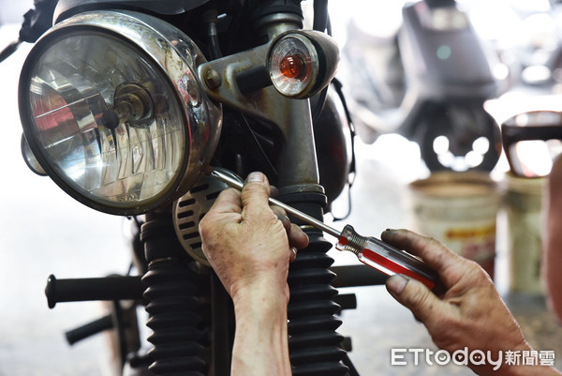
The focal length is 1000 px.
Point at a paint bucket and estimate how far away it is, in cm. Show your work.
Pixel: (525, 233)
Edges: (523, 178), (526, 293)
Size in the image = √((526 − 523)² + (293 − 178)²) = 115 px
True size ≈ 29.9 cm
Depth = focal length × true size ÷ size in the image = 1000 × 29.9 ÷ 115 = 260.0 cm
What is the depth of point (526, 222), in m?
2.588
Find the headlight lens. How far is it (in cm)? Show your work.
Pixel: (115, 113)
Edges: (46, 37), (181, 192)
Size in the image = √((181 − 46)² + (192 − 37)²) = 206 px
True size ≈ 19.7 cm
Depth = focal length × true size ÷ size in the image = 1000 × 19.7 ÷ 206 = 95.6 cm
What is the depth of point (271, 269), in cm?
93.9
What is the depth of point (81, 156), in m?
0.978
